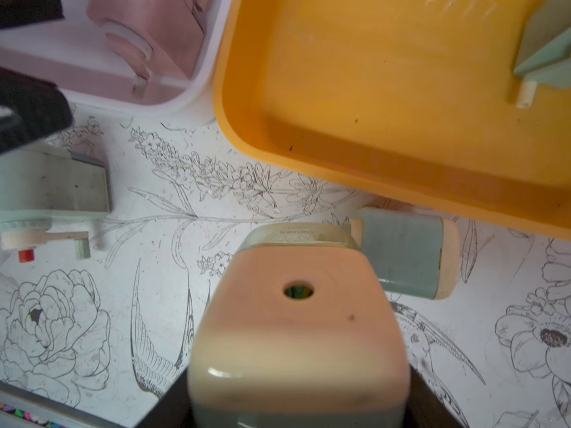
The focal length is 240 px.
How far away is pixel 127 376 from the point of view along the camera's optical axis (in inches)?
10.31

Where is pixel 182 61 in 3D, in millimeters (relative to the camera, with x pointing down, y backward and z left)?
(-140, -240, 100)

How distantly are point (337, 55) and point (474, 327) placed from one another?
0.938 ft

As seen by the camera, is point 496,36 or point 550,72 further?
point 496,36

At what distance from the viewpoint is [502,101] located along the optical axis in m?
0.22

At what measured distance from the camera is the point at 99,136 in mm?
281

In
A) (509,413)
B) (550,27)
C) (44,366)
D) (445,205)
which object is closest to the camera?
(445,205)

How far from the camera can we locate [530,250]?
0.22 meters

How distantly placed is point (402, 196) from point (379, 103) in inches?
4.67

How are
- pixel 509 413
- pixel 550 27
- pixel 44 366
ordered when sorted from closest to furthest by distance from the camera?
pixel 550 27, pixel 509 413, pixel 44 366

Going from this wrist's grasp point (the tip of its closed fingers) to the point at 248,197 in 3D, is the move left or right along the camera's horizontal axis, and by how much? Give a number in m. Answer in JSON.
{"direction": "left", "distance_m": 0.044}

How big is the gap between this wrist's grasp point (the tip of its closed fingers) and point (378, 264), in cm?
8.7

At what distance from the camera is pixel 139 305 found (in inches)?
10.41

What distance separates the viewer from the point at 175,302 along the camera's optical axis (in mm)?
259

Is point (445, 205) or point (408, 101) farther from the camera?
point (408, 101)

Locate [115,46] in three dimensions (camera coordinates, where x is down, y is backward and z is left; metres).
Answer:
(-0.129, -0.205, 0.140)

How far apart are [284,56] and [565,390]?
1.310ft

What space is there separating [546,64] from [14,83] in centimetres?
34.3

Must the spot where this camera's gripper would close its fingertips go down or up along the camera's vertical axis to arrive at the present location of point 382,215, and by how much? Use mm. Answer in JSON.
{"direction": "up", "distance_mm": 48}

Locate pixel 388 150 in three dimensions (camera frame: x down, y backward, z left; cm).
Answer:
(-5.9, -23.4, -10.4)

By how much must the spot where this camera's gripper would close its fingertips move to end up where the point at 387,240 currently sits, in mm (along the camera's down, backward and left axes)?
(-32, -65, -64)

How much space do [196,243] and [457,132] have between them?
0.28 meters

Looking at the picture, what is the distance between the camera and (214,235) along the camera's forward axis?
0.26 metres

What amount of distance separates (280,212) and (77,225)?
0.704 feet

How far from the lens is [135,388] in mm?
260

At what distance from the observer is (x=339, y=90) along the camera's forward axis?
24.5 cm
